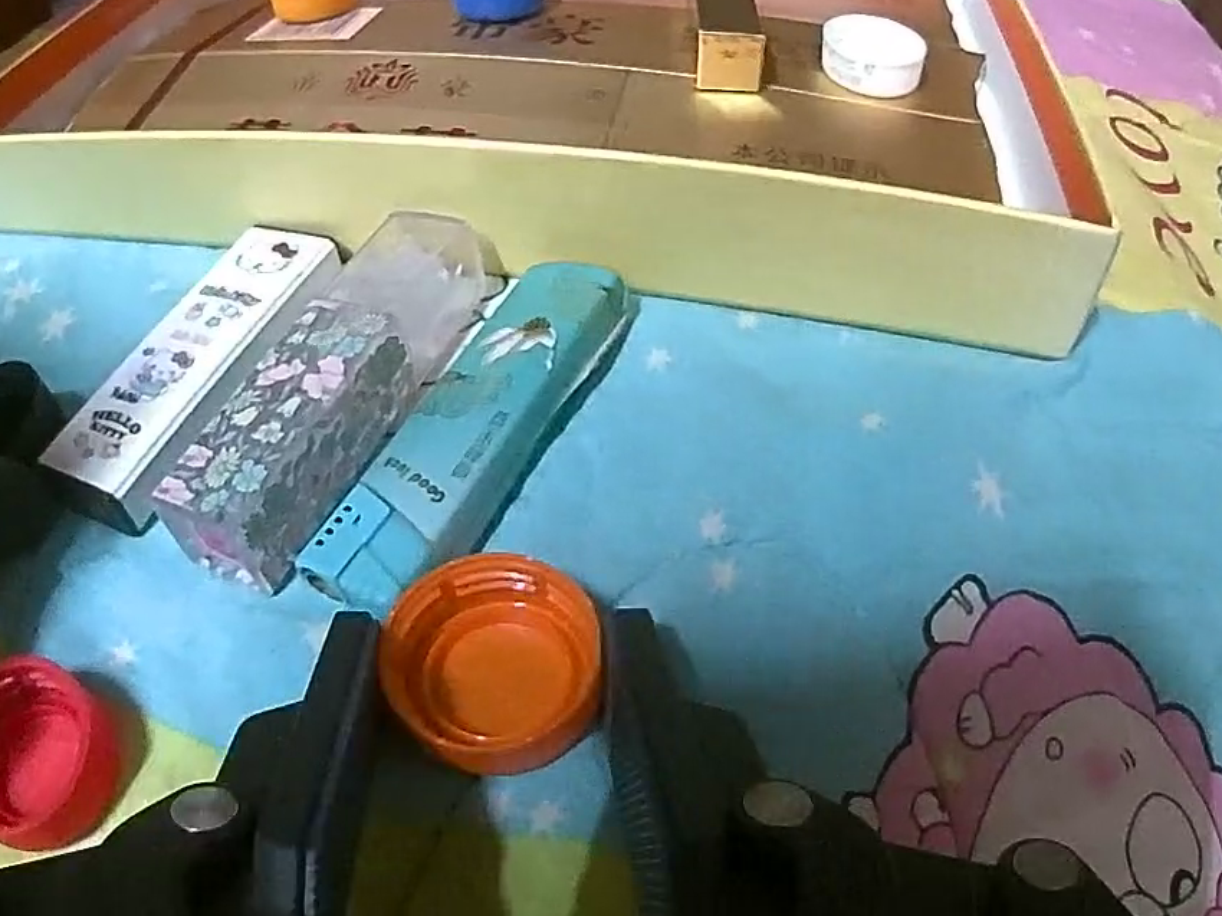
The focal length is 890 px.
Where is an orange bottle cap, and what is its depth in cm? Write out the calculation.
Location: (495, 646)
Opposite edges: (490, 555), (490, 772)
Apparent size = 772 - 555 = 217 px
Actual size ≈ 3.0 cm
Distance = focal length · actual size / apparent size = 890 · 3.0 / 217 = 12.3 cm
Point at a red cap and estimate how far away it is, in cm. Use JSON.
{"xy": [23, 751], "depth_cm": 11.9}
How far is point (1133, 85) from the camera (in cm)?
23.6
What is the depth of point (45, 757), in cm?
11.8
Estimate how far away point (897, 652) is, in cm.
12.1
